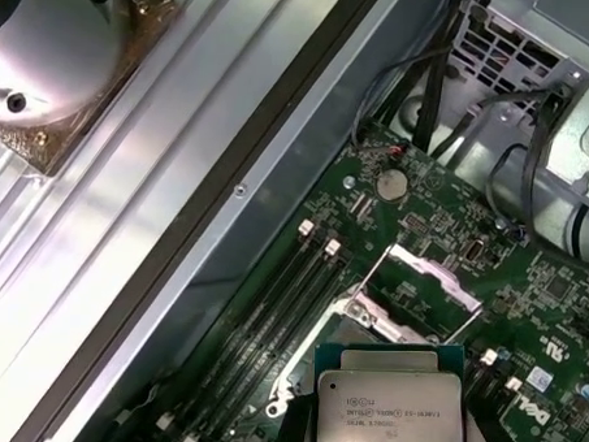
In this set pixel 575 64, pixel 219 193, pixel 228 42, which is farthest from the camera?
pixel 228 42

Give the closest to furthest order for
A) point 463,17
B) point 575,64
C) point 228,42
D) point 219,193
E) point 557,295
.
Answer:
1. point 219,193
2. point 575,64
3. point 463,17
4. point 557,295
5. point 228,42

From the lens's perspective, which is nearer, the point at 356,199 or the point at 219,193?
the point at 219,193

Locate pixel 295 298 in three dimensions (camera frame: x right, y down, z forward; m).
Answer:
(0.001, 0.049, 0.331)

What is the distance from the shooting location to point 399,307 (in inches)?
12.73

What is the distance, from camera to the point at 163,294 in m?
0.192

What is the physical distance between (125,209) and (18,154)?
0.087m

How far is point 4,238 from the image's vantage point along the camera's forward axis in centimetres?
38.6

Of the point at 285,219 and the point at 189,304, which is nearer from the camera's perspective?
the point at 189,304

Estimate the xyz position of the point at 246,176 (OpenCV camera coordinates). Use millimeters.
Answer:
(-17, -16, 190)

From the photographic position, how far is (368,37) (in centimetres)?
18.9

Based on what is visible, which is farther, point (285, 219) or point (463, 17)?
point (285, 219)

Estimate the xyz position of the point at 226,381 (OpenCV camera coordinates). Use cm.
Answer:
(-4.3, 10.2, 33.5)

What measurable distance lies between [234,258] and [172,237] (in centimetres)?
9.0

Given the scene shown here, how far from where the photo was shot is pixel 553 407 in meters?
0.306

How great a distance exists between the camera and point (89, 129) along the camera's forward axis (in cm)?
38.3

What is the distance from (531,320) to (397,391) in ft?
0.656

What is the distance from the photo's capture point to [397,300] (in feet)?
1.062

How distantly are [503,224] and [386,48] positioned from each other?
13.6cm

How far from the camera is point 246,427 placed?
331 millimetres

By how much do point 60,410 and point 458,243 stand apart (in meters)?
0.234

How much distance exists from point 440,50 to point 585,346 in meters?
0.207

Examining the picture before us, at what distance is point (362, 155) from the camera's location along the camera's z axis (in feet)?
1.098
